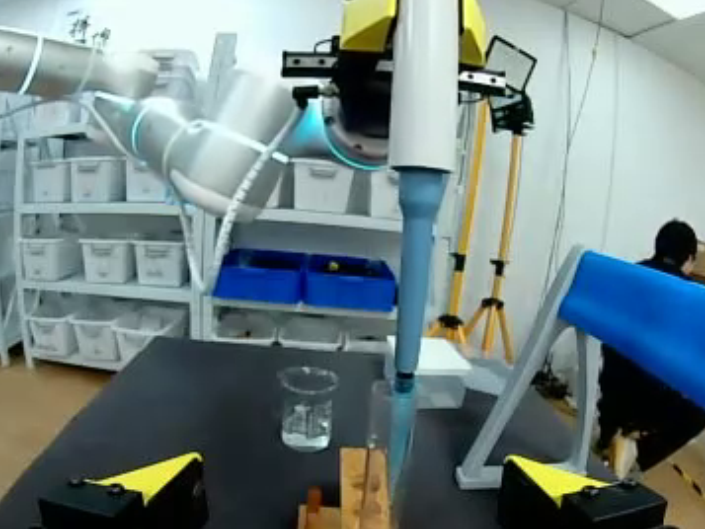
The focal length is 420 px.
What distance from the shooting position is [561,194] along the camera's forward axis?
7.962 feet

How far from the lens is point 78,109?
5.756 feet

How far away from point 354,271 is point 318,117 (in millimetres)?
1780

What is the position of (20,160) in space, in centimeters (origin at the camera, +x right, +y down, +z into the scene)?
(-182.2, -64.6, 172.0)

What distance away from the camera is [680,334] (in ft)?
0.66

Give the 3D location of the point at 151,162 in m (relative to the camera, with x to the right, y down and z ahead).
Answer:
(-0.261, -0.139, 0.490)

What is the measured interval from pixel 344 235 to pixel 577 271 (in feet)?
6.93

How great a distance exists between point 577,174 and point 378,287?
1630mm

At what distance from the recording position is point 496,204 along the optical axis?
2.41m

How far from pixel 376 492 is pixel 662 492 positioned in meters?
2.05

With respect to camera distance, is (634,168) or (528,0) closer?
(528,0)

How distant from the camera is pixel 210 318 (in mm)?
1930

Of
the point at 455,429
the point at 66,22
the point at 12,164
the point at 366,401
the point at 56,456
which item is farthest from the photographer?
the point at 66,22

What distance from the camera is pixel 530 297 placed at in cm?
251.8

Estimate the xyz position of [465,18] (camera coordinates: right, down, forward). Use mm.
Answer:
(44, -99, 141)

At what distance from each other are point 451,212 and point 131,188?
5.151 ft

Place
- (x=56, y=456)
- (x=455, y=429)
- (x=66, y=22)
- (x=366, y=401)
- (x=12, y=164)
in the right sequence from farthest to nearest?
(x=66, y=22) → (x=12, y=164) → (x=366, y=401) → (x=455, y=429) → (x=56, y=456)

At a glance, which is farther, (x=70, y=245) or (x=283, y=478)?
(x=70, y=245)

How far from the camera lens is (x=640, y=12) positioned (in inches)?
74.13

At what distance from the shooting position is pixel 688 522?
1076 mm

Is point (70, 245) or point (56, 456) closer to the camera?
point (56, 456)

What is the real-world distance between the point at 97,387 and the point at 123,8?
2.40 metres

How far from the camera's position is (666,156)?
244.0 centimetres
